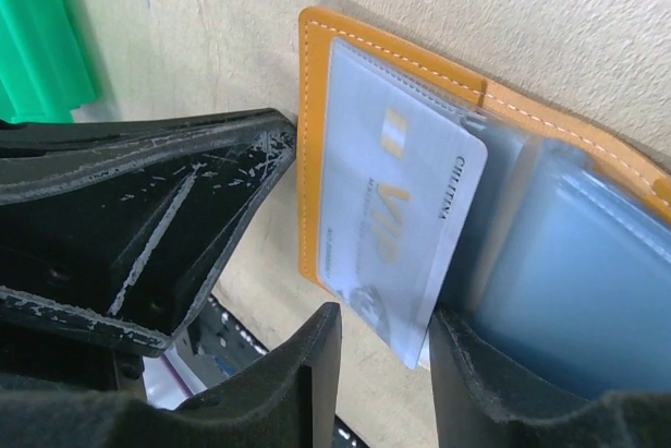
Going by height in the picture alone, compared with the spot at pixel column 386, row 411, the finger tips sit higher.
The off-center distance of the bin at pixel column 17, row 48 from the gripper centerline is 18.6 cm left.
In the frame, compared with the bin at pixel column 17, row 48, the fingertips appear lower.
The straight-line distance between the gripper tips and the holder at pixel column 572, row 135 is 7.8 cm.
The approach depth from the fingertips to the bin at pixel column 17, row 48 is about 15.0 cm.
